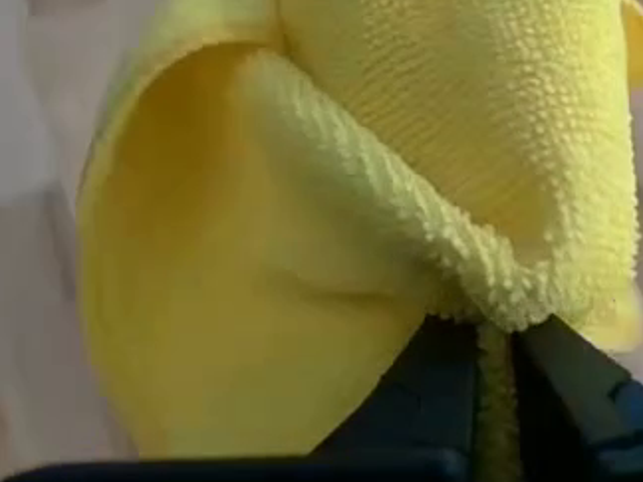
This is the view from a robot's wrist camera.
<question>How far back from the lens is the yellow towel located at (384,155)? Answer in a sentence.</question>
<answer>It's 100 millimetres away.</answer>
<question>In this image, which is closer: point (205,282) or point (586,457)? Tell me briefly.</question>
<answer>Point (586,457), by the look of it.</answer>
<question>Say the depth of point (245,254). Answer in a sentence.</question>
<answer>The depth is 126 millimetres.</answer>
<question>What's the camera's distance to point (137,356)? Tell me briefly.</question>
<answer>Approximately 145 millimetres.</answer>
<question>i need the depth for point (330,102)
Tell me briefly.</question>
<answer>Maybe 108 millimetres.</answer>
<question>Depth of point (231,110) from the viewer? Tell me briefly.</question>
<answer>About 121 millimetres.</answer>
<question>If I drew a straight line from point (231,110) to the yellow towel located at (384,155), how long would it be? Answer in a sentence.</question>
<answer>The distance is about 35 millimetres.</answer>
<question>Work out how far point (217,24) is from the camera's viewpoint. Tell me briefly.</question>
<answer>Roughly 116 millimetres from the viewpoint.</answer>
